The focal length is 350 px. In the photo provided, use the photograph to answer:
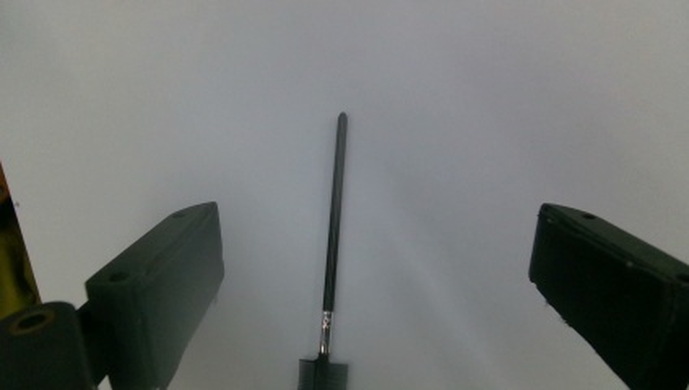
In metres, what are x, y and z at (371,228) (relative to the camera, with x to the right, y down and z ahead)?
(0.015, 0.019, 0.199)

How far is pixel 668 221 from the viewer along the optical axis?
0.19 metres

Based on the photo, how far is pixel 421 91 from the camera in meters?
0.22

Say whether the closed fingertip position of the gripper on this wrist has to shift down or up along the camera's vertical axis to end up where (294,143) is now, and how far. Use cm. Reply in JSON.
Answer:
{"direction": "up", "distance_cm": 3.7}

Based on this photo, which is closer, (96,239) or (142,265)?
(142,265)

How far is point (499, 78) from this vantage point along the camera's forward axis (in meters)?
0.22

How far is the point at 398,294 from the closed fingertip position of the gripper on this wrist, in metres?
0.09

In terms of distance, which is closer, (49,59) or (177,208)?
(177,208)

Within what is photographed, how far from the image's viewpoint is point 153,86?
230 millimetres

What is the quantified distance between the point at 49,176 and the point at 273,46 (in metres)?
0.16

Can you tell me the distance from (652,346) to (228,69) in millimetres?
238

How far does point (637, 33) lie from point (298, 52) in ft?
0.70

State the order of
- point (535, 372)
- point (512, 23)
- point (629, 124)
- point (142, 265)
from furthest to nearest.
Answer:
point (512, 23) → point (629, 124) → point (535, 372) → point (142, 265)

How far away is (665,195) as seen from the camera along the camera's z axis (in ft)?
0.63

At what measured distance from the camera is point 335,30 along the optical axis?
232 millimetres

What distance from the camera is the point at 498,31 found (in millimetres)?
224

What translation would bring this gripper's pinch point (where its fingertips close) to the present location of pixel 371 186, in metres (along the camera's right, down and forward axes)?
(0.007, -0.011, 0.092)

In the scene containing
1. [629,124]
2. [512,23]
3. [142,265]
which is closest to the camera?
[142,265]

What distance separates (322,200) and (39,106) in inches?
7.90

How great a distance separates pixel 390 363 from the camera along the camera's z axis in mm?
180

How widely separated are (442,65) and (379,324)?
0.521ft

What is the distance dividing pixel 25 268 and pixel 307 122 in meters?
0.25

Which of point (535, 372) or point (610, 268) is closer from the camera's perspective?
point (610, 268)

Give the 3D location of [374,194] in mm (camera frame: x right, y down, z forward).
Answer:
(18, 0, 203)

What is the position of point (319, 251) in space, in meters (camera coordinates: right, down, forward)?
(-0.014, 0.032, 0.197)

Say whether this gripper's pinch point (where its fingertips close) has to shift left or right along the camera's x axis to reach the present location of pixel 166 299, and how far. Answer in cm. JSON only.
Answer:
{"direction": "left", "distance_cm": 4.3}

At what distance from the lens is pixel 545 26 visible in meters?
0.22
